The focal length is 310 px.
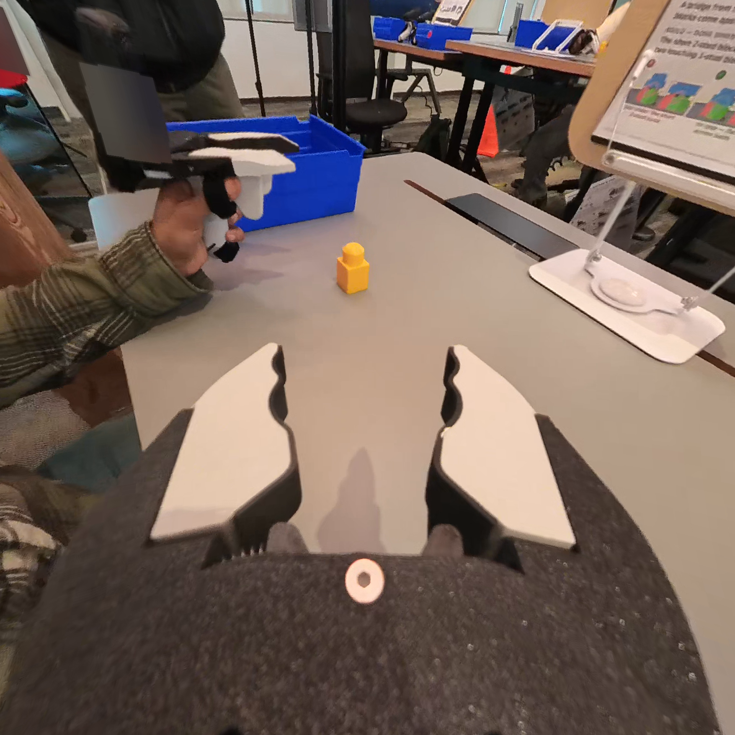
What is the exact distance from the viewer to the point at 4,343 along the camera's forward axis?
298 millimetres

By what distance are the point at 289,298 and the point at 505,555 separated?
1.261ft

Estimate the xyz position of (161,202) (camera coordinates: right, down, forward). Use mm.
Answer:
(-207, -166, 310)

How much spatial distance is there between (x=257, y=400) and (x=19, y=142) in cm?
251.7

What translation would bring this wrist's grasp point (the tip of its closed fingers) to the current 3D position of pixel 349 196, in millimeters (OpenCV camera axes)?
(-32, -293, 403)

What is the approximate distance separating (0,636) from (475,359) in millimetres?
307

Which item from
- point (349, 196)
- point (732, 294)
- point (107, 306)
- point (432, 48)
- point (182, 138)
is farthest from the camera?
point (432, 48)

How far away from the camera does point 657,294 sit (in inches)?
17.94

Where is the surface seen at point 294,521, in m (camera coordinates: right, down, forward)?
(-0.054, 0.116, 0.232)

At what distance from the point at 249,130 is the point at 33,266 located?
0.47 meters

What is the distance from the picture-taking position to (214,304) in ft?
1.26

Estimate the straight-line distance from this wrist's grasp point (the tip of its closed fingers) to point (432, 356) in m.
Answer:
0.22

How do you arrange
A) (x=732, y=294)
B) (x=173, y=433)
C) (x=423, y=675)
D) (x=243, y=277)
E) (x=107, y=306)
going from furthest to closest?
(x=732, y=294), (x=243, y=277), (x=107, y=306), (x=173, y=433), (x=423, y=675)

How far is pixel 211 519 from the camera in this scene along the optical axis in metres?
0.06

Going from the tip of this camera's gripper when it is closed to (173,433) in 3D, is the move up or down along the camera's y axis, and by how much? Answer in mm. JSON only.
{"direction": "down", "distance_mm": 26}

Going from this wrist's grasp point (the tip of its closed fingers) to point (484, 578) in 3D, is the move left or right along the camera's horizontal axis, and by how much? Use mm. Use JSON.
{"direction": "right", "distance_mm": 19}

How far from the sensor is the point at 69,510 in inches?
10.81

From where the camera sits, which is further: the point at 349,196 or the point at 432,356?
the point at 349,196

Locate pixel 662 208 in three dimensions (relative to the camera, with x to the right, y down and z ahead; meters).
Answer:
(2.477, -1.333, 2.590)

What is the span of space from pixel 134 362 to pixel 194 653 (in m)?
0.35

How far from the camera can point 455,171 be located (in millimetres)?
755

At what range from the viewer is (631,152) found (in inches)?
13.75

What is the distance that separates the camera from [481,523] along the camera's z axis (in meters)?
0.06

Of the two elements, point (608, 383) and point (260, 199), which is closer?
point (260, 199)

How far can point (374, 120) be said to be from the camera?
2.02 metres

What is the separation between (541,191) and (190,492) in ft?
9.69

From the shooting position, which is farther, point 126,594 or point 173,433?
point 173,433
